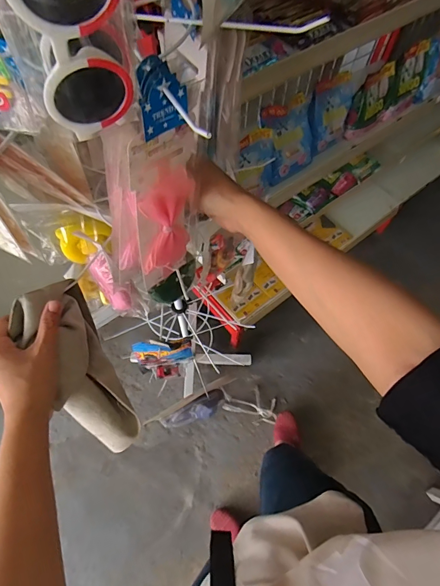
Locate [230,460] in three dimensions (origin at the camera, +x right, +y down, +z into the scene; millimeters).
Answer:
(37, 594, 1298)

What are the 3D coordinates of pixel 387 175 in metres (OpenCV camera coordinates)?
(0.748, -0.527, 1.630)

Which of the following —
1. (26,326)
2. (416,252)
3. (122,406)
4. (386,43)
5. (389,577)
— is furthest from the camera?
(416,252)

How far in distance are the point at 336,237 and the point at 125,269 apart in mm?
1245

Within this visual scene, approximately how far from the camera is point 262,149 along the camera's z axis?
84.8cm

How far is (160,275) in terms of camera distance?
0.443m

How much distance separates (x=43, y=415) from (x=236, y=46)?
1.389 feet

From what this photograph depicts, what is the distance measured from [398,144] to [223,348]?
1147 millimetres

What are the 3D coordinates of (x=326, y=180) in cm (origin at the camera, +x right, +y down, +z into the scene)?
(39.8, -42.1, 136.6)

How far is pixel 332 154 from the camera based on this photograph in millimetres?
1094

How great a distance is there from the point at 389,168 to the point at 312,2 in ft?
3.539

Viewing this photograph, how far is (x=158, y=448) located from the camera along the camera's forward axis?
1.297 m

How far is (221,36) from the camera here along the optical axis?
14.34 inches

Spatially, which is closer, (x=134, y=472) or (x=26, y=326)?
(x=26, y=326)

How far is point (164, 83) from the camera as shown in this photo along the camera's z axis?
10.84 inches

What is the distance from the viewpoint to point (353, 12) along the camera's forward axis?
0.693 metres

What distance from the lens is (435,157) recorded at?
69.63 inches

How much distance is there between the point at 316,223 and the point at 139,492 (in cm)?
119.9

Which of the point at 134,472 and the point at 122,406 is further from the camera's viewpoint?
the point at 134,472

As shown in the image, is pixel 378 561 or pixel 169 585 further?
pixel 169 585

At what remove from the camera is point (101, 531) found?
47.18 inches

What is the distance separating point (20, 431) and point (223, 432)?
109.1 centimetres

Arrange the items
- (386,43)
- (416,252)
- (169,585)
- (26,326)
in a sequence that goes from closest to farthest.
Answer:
(26,326), (169,585), (386,43), (416,252)
